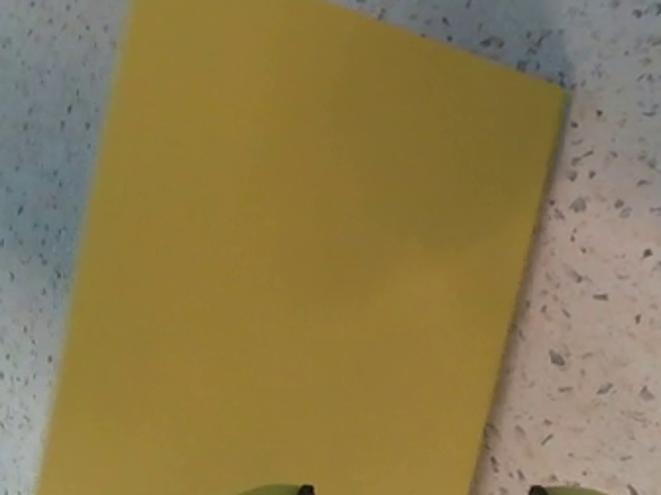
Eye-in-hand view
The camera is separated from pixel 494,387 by eighteen centimetres.
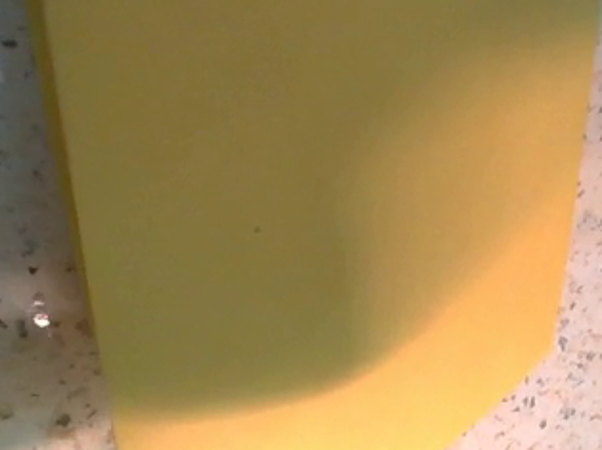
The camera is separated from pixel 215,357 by ten centimetres.
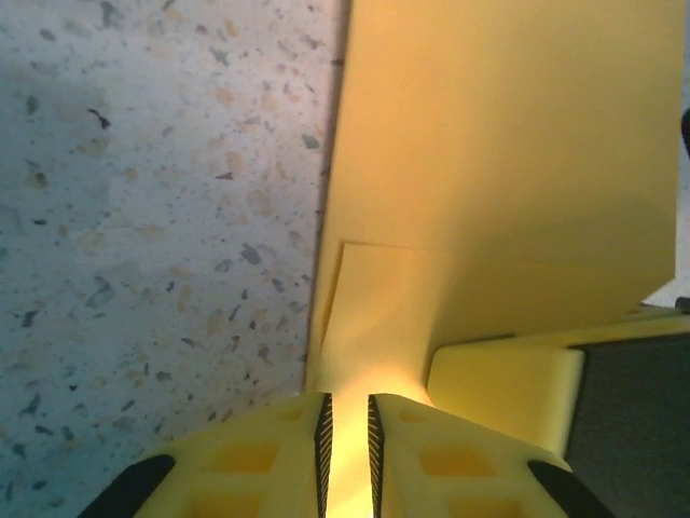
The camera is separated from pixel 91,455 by seven centimetres.
